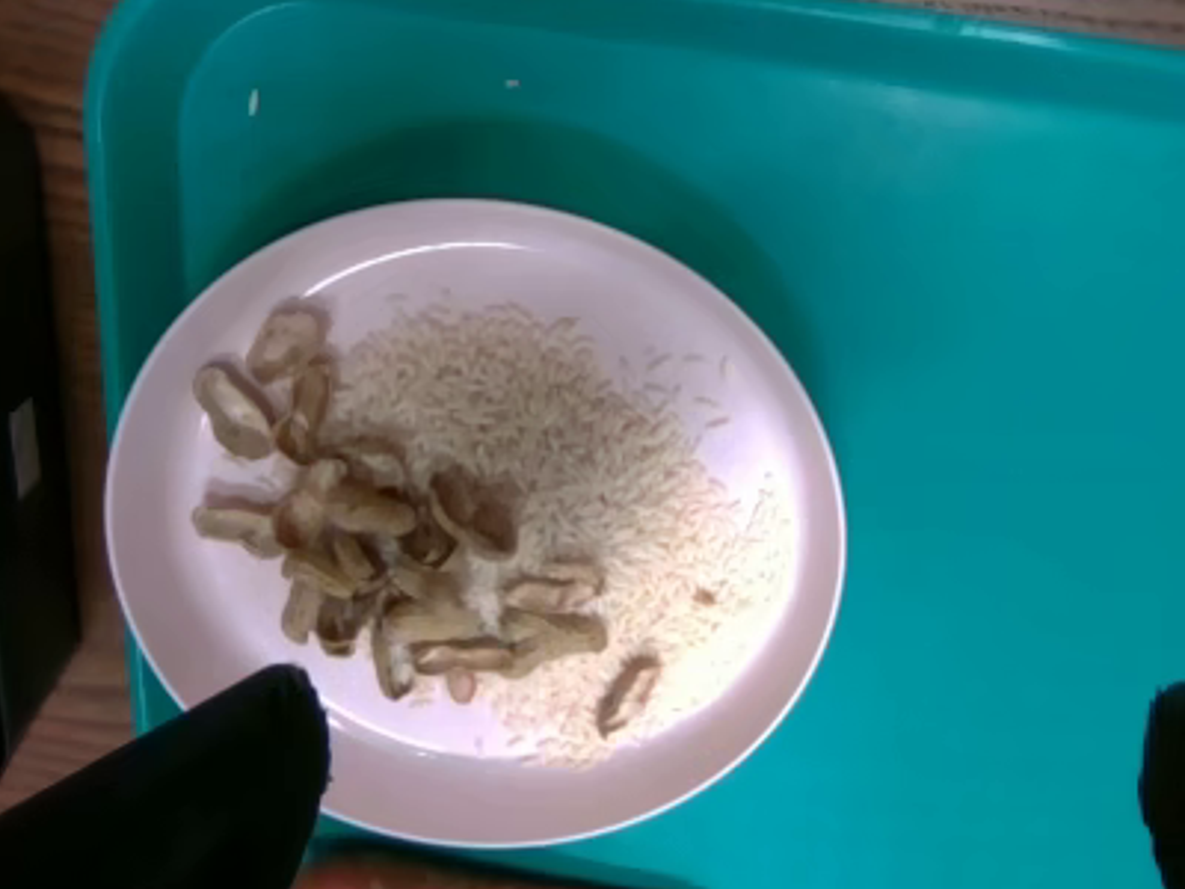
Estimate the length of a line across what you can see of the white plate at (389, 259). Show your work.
Actual span ≈ 18.6 cm
Opposite edges: (193, 302), (765, 734)
Span in pixels = √((765 - 193)² + (734 - 302)²) = 717 px
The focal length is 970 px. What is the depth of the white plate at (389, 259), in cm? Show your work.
Depth = focal length × actual span / span in pixels = 970 × 18.6 / 717 = 25.2 cm
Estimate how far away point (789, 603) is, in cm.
27.2
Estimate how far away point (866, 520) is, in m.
0.276
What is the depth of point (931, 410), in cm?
26.5
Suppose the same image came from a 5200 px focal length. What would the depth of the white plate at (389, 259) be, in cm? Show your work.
Depth = focal length × actual span / span in pixels = 5200 × 18.6 / 717 = 134.9 cm
